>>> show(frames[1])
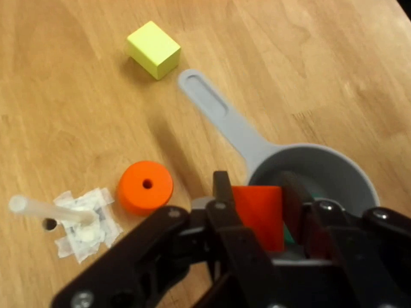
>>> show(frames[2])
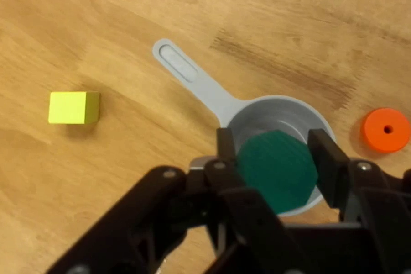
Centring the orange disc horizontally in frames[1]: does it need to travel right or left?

Right.

